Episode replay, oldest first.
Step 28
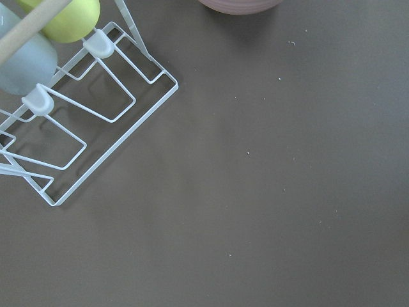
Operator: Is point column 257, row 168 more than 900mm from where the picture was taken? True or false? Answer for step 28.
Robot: false
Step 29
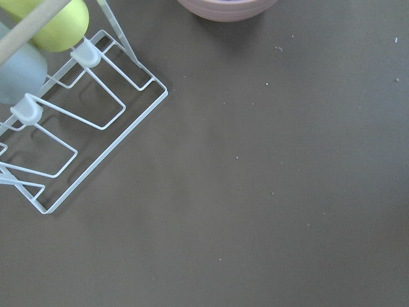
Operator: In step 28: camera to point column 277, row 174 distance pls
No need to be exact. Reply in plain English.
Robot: It's roughly 385mm from the lens.
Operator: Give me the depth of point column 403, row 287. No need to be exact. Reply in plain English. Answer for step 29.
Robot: The depth is 369mm.
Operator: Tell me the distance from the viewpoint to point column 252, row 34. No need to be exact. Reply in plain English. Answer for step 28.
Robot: It's about 412mm away.
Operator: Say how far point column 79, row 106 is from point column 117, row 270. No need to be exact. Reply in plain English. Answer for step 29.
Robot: About 224mm apart.
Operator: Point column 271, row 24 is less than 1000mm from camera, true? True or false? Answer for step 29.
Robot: true
